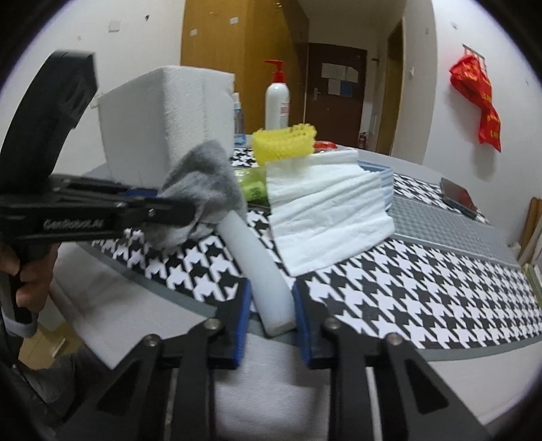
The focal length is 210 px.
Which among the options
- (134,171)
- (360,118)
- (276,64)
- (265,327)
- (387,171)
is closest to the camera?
(265,327)

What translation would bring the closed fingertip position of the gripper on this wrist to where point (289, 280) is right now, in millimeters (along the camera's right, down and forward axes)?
(12, -2, 12)

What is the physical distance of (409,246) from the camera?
17.2cm

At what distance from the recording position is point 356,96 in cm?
286.3

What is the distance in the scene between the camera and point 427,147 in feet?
3.092

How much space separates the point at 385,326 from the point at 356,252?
0.068 meters

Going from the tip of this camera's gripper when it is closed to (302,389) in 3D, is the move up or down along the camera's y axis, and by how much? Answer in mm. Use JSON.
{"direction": "down", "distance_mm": 41}

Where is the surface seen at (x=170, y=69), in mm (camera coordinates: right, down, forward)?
(-112, -178, 157)

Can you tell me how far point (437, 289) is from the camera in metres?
0.126

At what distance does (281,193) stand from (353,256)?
3.62 inches

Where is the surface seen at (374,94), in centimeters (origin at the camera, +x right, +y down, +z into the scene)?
(176.1, -233.4, 267.0)

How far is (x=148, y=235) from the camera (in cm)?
13.5

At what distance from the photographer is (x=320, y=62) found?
8.824 feet

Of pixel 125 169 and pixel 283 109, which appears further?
pixel 283 109

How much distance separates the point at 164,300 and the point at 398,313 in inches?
6.22

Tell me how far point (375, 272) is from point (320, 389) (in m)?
0.099

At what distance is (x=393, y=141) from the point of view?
166.2 centimetres

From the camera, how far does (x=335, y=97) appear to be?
299.9 cm

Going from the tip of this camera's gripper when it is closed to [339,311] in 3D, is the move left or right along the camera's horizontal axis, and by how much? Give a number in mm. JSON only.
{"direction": "right", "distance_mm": 41}

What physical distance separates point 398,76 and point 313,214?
281.1cm

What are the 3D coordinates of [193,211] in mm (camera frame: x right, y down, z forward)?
(-60, -15, 153)

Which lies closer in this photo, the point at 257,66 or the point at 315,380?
the point at 315,380

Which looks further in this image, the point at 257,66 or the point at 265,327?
the point at 257,66

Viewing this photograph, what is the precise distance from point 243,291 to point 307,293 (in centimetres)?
3.4

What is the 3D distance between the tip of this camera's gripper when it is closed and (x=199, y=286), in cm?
5.0

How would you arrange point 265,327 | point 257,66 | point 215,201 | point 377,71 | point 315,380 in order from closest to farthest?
point 315,380, point 265,327, point 215,201, point 257,66, point 377,71

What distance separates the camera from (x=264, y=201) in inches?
8.80
